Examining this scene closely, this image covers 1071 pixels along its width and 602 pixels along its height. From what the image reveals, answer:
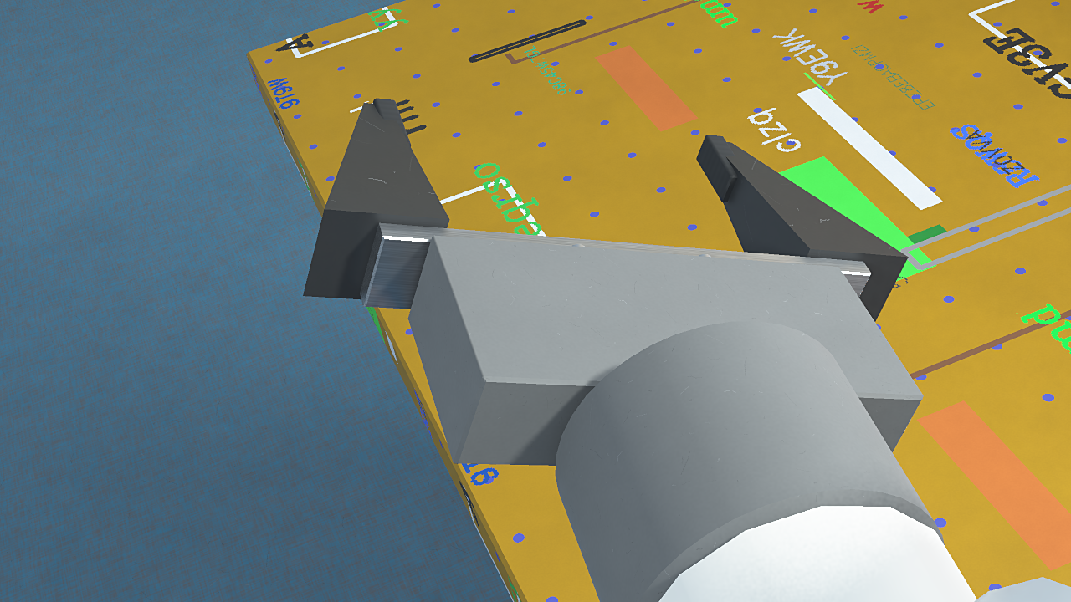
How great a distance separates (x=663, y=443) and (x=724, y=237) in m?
0.581

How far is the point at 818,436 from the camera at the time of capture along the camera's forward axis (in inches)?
12.01

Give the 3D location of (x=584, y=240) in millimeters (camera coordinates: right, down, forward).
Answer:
(12, -15, 383)

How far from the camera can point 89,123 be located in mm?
2781

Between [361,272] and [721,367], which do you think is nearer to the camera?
[721,367]

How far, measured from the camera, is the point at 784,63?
3.310ft

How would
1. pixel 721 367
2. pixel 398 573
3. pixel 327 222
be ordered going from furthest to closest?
pixel 398 573
pixel 327 222
pixel 721 367

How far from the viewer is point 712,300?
14.69 inches

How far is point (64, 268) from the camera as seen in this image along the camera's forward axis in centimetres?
244.8

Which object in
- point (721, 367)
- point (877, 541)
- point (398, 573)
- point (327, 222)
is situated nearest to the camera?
point (877, 541)

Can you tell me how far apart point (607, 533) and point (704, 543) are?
2.7 cm

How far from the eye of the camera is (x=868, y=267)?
0.415 m

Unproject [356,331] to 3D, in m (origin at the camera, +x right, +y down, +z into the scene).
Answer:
(-0.250, 0.043, 2.213)

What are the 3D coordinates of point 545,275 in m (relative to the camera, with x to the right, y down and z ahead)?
(0.002, -0.006, 0.362)

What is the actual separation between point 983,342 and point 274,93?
52.6cm

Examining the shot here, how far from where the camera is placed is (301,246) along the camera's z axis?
2393 millimetres

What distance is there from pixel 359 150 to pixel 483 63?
690 mm

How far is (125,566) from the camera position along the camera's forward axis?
193.4 centimetres

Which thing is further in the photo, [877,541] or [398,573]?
[398,573]

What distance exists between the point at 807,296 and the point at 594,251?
54mm

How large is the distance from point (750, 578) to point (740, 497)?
17 mm

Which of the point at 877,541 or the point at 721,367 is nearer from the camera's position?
the point at 877,541

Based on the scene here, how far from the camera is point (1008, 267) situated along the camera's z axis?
2.703ft
